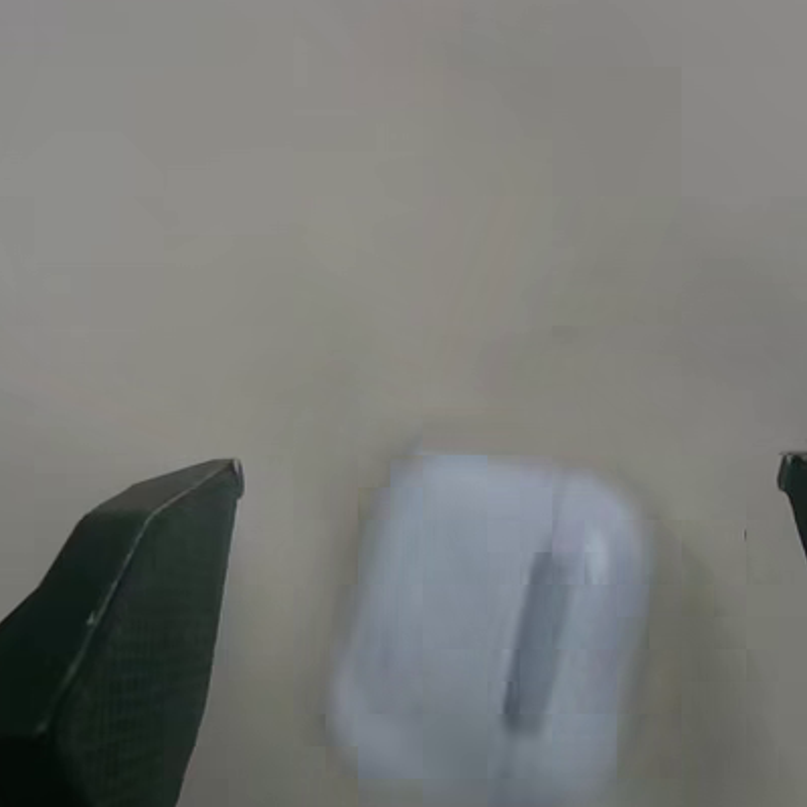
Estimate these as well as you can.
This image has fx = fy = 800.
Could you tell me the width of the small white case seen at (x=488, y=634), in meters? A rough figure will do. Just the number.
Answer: 0.04
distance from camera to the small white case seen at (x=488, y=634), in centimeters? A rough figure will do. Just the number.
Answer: 10
